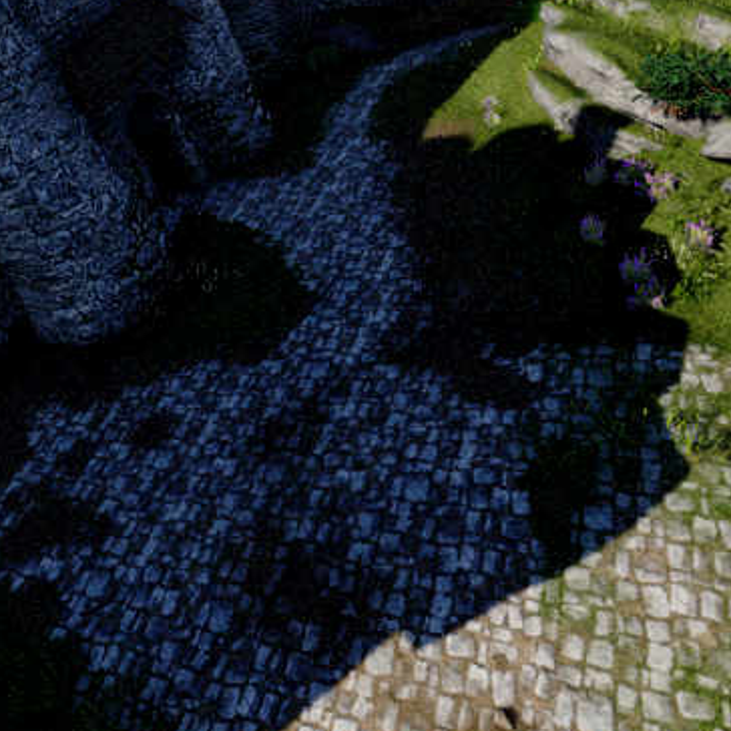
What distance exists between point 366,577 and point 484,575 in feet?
5.94

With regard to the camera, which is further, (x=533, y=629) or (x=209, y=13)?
(x=209, y=13)

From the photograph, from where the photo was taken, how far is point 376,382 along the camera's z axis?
45.3 feet

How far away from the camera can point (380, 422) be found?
13.0 metres

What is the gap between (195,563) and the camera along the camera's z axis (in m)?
11.8

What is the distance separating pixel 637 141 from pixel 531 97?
5.12 m

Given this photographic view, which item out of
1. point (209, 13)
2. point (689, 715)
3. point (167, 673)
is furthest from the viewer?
point (209, 13)

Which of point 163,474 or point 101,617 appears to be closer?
point 101,617

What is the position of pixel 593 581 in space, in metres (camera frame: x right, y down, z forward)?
(3.12, 2.99, 10.17)

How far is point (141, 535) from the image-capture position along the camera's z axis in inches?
492

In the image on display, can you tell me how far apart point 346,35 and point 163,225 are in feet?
43.8

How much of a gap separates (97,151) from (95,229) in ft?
6.92

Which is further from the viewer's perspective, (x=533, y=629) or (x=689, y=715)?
(x=533, y=629)

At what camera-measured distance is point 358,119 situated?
22287 mm

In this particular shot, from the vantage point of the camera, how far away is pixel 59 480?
13811mm

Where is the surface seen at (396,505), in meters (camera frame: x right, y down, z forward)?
(0.43, 2.33, 11.56)

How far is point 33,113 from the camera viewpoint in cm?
1330

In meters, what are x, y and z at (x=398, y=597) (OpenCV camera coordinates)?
(0.40, 3.48, 10.47)

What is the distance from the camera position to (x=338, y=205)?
1864cm

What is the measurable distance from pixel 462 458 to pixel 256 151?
49.3 ft

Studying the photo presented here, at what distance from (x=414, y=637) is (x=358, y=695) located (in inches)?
44.2

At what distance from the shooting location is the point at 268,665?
33.5 ft

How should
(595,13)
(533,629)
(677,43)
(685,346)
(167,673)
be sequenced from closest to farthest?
(533,629)
(167,673)
(685,346)
(677,43)
(595,13)
